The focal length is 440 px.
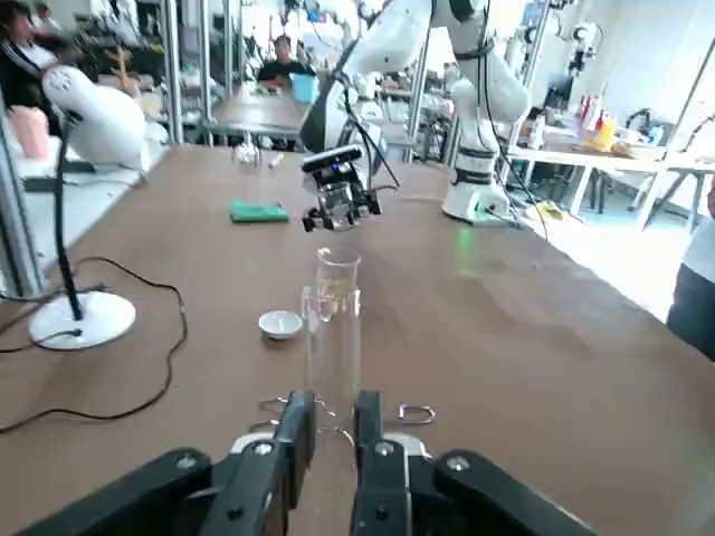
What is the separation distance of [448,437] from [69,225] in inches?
36.97

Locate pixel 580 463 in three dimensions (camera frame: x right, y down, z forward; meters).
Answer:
(0.272, 0.234, 0.529)

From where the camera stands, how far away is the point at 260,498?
85mm

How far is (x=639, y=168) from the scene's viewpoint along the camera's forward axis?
2883 mm

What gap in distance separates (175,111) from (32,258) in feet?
4.219

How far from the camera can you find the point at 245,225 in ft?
3.572

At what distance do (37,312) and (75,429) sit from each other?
27.3 centimetres

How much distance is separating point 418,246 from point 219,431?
706 mm

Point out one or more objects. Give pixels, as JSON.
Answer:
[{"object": "clear glass test tube", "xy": [333, 347]}]

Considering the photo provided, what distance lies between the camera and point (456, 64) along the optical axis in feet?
3.630

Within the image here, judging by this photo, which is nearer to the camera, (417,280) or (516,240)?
(417,280)

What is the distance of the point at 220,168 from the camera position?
1524 millimetres

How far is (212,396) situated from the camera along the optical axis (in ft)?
1.835

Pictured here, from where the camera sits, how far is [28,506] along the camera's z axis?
1.343 ft

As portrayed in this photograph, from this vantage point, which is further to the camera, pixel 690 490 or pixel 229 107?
pixel 229 107

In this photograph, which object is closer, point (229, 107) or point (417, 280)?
point (417, 280)

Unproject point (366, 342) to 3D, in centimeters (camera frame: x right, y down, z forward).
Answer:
(1.2, 11.0, 70.5)

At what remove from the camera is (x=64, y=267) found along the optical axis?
0.575 metres
